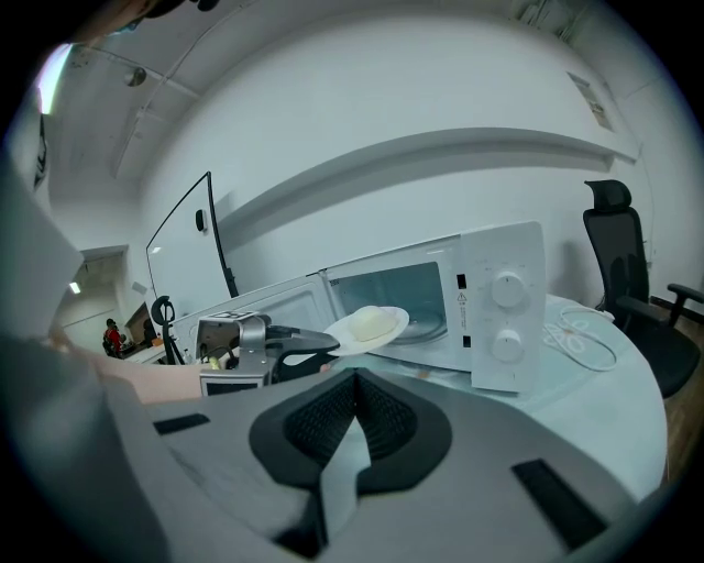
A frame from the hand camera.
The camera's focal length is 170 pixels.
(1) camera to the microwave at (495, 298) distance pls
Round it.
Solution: approximately 17 cm
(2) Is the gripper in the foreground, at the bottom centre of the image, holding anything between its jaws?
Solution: No object is clearly visible between the jaws of the foreground gripper.
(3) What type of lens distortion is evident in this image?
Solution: Strong fisheye distortion
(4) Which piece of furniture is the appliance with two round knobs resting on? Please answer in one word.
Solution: Table
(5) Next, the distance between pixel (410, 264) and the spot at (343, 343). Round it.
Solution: approximately 17 cm
